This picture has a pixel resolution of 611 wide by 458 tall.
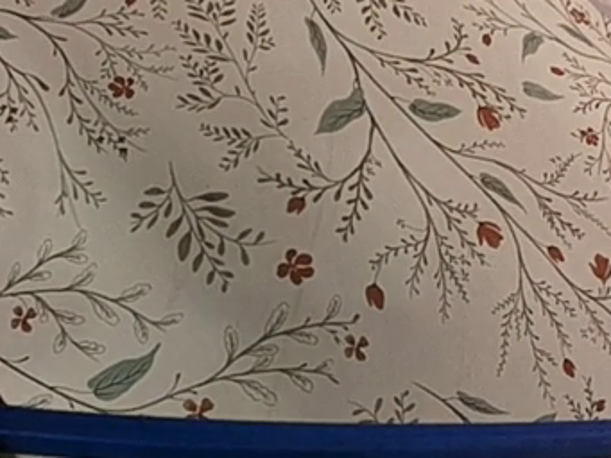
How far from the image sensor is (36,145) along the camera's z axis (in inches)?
10.84

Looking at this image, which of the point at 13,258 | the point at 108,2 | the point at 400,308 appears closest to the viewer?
the point at 13,258

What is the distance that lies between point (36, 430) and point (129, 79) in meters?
0.253

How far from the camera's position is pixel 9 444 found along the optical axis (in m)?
0.075

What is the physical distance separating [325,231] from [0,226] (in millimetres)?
151

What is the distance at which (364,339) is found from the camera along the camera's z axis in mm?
271

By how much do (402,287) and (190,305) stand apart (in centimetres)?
9.9

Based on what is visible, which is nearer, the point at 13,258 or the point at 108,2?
the point at 13,258

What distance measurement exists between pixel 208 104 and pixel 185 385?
0.462 feet

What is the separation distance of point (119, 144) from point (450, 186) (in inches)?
6.63

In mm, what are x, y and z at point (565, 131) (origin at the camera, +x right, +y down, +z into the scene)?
(159, -62, 350)

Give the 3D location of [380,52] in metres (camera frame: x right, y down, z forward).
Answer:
(0.044, -0.101, 0.340)

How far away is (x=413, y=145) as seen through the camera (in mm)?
319

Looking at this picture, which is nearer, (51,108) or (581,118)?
(51,108)

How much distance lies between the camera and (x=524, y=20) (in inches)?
15.07

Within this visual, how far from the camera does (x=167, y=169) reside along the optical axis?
284 mm

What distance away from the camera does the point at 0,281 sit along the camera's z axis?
9.68 inches

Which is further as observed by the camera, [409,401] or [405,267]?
[405,267]

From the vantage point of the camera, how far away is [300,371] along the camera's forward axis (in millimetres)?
259

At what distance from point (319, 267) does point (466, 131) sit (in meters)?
0.121

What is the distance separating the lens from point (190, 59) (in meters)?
0.312

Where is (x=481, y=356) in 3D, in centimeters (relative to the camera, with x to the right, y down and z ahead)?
(8.5, 5.9, 28.0)

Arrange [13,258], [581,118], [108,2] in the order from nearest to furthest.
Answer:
1. [13,258]
2. [108,2]
3. [581,118]
